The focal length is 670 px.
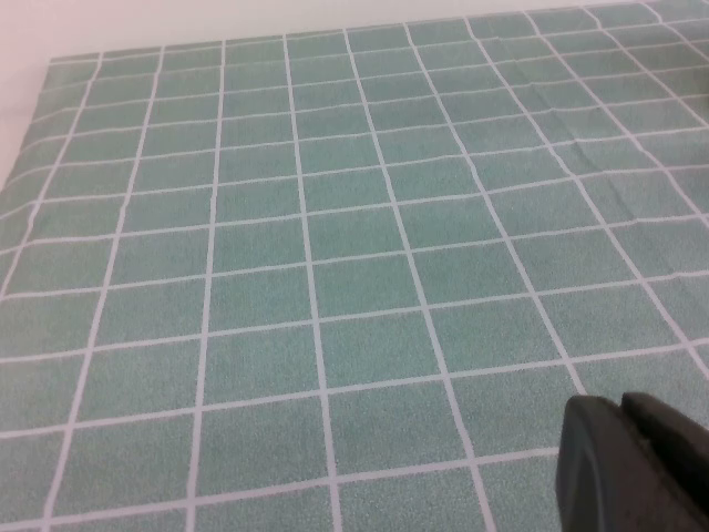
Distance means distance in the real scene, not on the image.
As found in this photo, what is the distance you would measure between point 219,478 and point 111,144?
27.5 centimetres

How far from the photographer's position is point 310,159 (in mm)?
411

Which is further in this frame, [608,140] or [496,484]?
[608,140]

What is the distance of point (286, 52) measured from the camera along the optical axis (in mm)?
541

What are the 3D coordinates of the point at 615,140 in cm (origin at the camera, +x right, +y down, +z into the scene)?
(15.3, -7.9, 40.3)

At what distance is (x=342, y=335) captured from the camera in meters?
0.293

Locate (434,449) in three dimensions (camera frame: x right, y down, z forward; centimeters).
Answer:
(2.8, 6.4, 24.6)

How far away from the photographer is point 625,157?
0.387m

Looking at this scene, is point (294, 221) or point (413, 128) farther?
point (413, 128)

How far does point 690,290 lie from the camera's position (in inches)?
11.76

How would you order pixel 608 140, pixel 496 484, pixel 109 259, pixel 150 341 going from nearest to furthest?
1. pixel 496 484
2. pixel 150 341
3. pixel 109 259
4. pixel 608 140

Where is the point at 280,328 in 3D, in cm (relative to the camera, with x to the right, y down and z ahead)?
(-3.4, 2.5, 29.9)

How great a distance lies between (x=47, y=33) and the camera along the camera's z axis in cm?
55.8

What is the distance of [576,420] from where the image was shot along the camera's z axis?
106 millimetres

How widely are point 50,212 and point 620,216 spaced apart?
12.15 inches

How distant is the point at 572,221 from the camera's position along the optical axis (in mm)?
344

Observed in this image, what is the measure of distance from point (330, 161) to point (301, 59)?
0.160 meters

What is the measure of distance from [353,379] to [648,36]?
40.4 centimetres

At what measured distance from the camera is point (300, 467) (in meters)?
0.244

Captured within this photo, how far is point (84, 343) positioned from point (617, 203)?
0.885ft

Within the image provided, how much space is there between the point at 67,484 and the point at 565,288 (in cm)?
21.9

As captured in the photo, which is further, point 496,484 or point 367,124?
point 367,124

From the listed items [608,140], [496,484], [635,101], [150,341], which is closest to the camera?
[496,484]
